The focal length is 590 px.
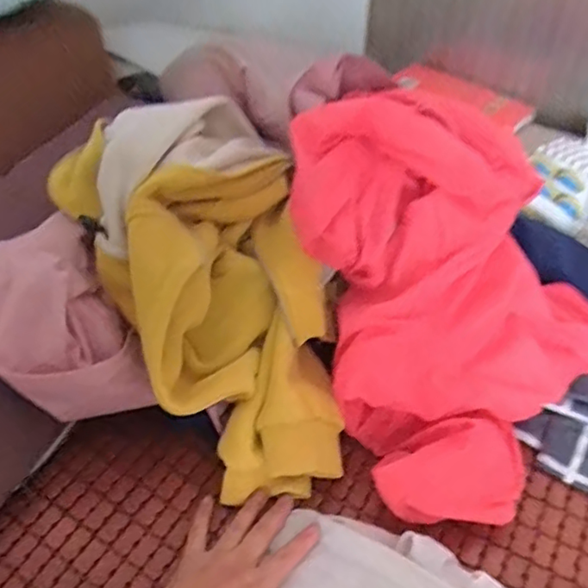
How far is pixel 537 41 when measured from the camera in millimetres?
984

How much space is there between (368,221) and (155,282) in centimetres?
20.4

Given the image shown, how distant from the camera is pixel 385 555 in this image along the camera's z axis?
49.5 centimetres

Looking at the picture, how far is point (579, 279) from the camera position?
68.1 cm

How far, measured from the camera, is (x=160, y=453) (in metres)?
0.591

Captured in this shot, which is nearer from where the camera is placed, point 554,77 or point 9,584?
point 9,584

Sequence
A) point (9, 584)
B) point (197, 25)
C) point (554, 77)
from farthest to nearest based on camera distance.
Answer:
point (197, 25), point (554, 77), point (9, 584)

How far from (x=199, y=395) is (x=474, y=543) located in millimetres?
276

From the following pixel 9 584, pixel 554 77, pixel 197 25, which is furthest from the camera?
pixel 197 25

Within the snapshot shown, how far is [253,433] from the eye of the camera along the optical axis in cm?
54.7

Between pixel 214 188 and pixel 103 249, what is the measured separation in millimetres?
129

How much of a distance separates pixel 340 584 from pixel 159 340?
253mm

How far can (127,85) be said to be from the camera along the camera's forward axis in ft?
3.559

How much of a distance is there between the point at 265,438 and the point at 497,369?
226 mm

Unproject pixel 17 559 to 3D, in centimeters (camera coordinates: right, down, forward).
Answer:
(-24.0, 23.0, 51.3)

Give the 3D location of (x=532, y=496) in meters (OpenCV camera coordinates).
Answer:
(0.221, 0.188, 0.548)

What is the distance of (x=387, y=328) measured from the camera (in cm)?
55.9

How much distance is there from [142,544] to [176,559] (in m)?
0.033

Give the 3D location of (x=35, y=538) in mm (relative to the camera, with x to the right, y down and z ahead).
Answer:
(-229, 217, 524)

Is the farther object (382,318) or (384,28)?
(384,28)

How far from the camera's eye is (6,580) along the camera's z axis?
0.501 metres

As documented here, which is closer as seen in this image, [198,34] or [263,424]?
[263,424]

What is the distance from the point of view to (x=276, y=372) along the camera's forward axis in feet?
1.802
